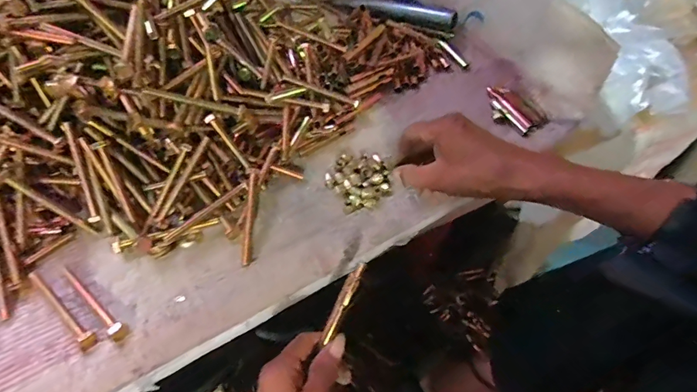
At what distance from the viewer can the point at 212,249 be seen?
432 mm

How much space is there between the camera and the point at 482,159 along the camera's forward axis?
14.67 inches

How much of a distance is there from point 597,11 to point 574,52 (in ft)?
0.545

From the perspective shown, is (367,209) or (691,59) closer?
(367,209)

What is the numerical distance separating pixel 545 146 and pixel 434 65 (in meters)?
0.200

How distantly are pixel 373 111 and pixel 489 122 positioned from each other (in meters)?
0.160

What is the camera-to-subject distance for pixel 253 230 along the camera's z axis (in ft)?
1.444

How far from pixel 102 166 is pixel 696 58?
1060mm

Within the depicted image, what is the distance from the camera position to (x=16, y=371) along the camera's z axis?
35.2cm

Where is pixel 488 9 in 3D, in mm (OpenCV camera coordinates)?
(195, -262, 575)

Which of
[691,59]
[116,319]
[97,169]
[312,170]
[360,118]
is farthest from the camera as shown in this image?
[691,59]

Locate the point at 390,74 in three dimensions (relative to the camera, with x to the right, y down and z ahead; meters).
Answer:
(0.060, -0.174, 0.584)

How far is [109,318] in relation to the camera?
37.4 cm

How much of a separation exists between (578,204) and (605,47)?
29.5 cm

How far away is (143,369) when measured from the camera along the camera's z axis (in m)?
0.367

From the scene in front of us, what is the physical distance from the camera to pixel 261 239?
1.430ft

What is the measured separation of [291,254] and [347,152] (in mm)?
167

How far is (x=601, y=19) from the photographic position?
0.643 metres

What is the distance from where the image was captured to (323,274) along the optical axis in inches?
16.70

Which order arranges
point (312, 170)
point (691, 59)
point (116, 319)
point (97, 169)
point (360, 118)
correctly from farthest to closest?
point (691, 59)
point (360, 118)
point (312, 170)
point (97, 169)
point (116, 319)

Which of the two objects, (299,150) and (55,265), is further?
(299,150)

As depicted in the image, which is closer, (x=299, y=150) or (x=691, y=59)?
(x=299, y=150)

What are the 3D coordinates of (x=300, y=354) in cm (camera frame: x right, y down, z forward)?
(-4.2, 13.6, 35.5)
